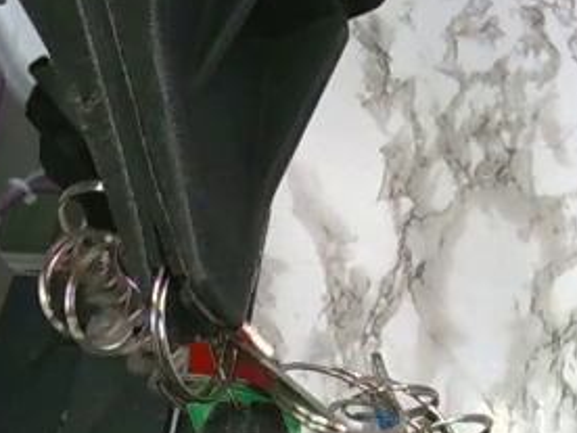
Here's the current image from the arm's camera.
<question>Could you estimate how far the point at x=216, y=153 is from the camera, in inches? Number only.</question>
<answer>5.2</answer>
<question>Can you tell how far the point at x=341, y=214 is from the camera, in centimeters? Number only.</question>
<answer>54.8</answer>
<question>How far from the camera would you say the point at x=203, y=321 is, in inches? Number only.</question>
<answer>4.8</answer>
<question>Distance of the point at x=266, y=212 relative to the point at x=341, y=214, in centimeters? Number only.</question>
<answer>40.9</answer>
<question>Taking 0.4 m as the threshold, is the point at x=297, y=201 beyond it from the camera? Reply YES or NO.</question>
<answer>YES</answer>
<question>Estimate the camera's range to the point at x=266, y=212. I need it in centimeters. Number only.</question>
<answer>14.1</answer>
